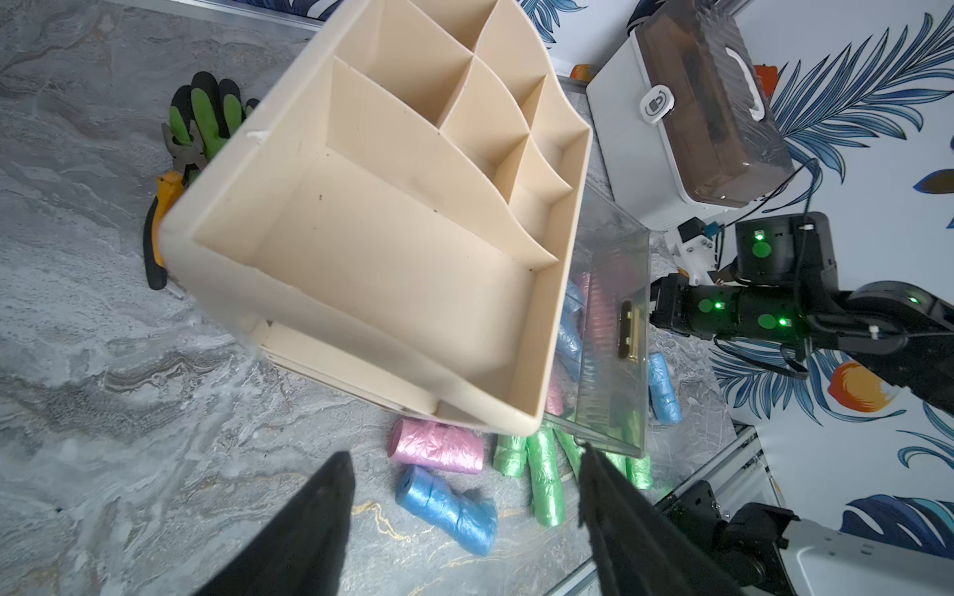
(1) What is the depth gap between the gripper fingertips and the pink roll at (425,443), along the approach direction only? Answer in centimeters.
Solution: 18.2
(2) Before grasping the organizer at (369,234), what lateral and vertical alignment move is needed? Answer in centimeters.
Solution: 5.1 to the left; 3.2 up
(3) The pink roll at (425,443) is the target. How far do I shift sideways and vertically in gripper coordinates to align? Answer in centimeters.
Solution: 4.7 to the left; 21.6 down
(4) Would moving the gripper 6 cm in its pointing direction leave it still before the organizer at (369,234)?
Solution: yes
